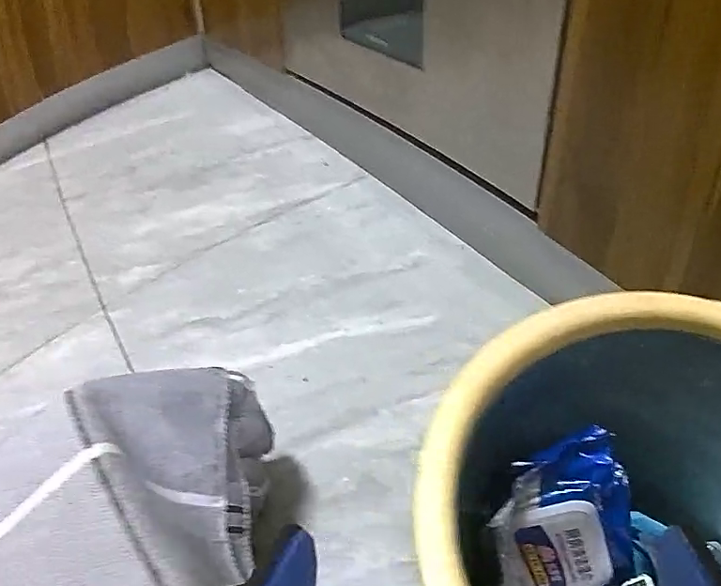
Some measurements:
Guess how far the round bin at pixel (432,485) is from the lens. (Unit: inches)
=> ~8.8 inches
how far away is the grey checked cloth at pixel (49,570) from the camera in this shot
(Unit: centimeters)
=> ~24.0 centimeters
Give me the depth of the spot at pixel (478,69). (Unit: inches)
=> ~22.9 inches
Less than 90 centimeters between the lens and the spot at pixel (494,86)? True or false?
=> true
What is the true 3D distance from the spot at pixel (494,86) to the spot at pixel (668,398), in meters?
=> ~0.390 meters
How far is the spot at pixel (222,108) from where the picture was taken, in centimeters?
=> ~117.6 centimeters
